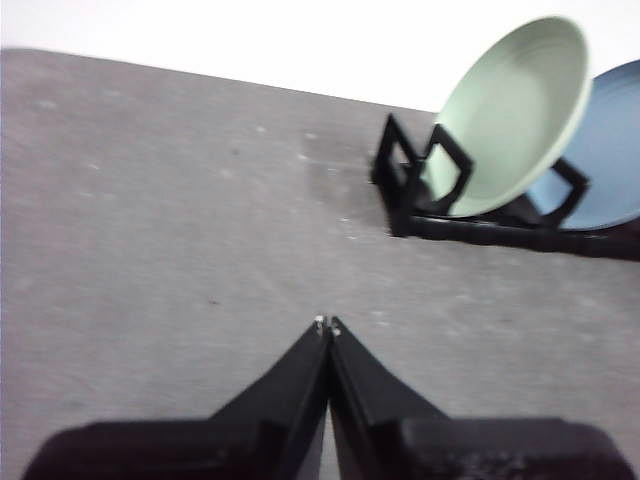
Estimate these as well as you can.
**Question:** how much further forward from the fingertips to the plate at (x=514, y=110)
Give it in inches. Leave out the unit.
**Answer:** 14.2

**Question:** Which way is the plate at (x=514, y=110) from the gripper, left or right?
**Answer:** right

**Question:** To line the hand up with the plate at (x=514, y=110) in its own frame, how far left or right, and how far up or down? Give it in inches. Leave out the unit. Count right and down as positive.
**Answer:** (7.4, -1.3)

